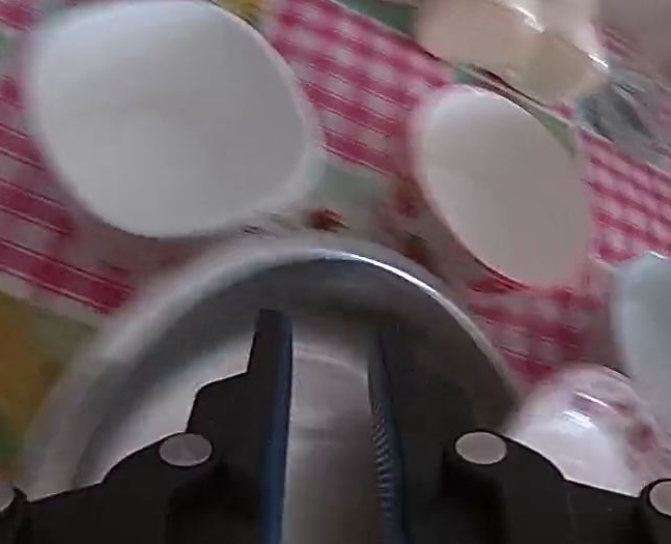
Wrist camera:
Q1. Estimate the true distance between pixel (519, 129) and pixel (158, 181). In centimeters, please. Return JSON.
A1. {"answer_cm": 19}

Q2. Give the 3D distance separating pixel (659, 134) and pixel (382, 177). In centimeters, please. Return JSON.
A2. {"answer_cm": 28}

Q3. Estimate how far from the lens pixel (566, 343) is. In centimeters, please. Return JSON.
A3. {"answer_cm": 35}

